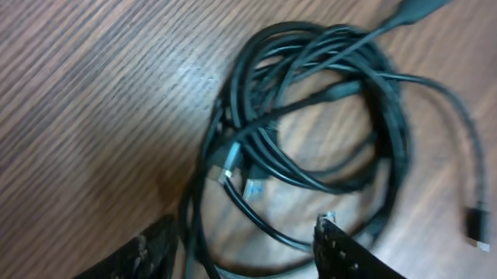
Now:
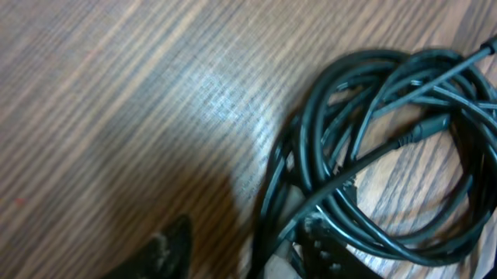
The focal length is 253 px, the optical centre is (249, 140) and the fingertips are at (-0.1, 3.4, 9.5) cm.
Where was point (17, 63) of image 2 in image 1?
out of view
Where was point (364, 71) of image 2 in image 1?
[290, 40]
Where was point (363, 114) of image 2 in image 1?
[285, 73]
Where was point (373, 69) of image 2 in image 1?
[297, 38]
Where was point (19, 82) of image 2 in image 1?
out of view
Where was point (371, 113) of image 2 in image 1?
[295, 74]
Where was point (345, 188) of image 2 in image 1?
[268, 130]
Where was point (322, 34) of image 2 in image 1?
[262, 7]
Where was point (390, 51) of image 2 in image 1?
[315, 24]
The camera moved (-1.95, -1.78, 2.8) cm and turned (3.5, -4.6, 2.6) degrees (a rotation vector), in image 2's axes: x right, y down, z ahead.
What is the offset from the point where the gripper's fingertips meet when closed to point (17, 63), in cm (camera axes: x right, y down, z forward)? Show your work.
Match in image 1: out of view, so can't triangulate
Depth ≈ 10.3 cm
Right of the camera ≈ -9.6 cm
Down from the camera ≈ -3.2 cm
From the fingertips = (right, down, depth) − fingertips = (-9.6, -3.2, 10.3) − (-0.1, 3.4, 9.5) = (-9.5, -6.6, 0.8) cm
If I closed now, would that point be between the fingertips? no
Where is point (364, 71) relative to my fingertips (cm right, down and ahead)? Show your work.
Match in image 1: (290, 40)
Lens distortion: small
Without the rotation = (290, 40) rotated by (-3.5, 4.6, -2.6) degrees = (306, 54)
Shift in x = 306 − 364 = -58 px
Pixels from centre = 306 − 249 = 57 px
Depth = (focal length × move right − pixels from centre × move ahead) ÷ shift = (253 × (-1.95) − 57 × 2.8) ÷ (-58) = (-493.35 − 159.6) ÷ (-58) = -652.95 ÷ (-58) = 11.3 cm
Right of the camera = (x − centre x) × depth ÷ focal length = (364 − 249) × 11.3 ÷ 253 = 5.1 cm
Down from the camera = (y − centre y) × depth ÷ focal length = (71 − 140) × 11.3 ÷ 253 = -3.1 cm
From the fingertips = (right, down, depth) − fingertips = (5.1, -3.1, 11.3) − (-0.1, 3.4, 9.5) = (5.2, -6.5, 1.8) cm
If I closed now, would that point be between the fingertips? no
